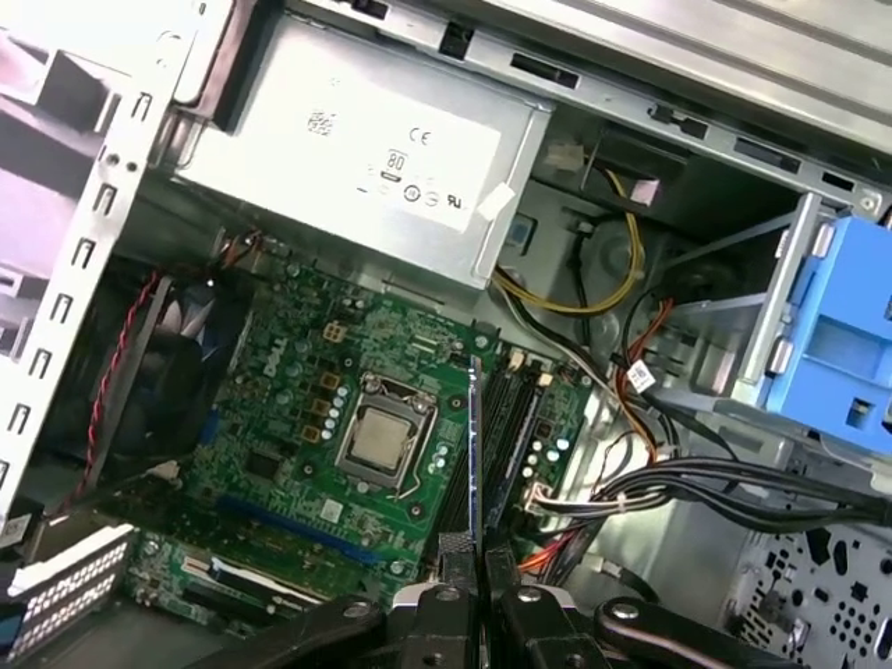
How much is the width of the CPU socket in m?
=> 0.049 meters.
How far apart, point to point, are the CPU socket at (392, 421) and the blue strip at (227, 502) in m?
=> 0.117 meters.
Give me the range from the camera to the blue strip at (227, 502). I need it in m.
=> 0.352 meters.
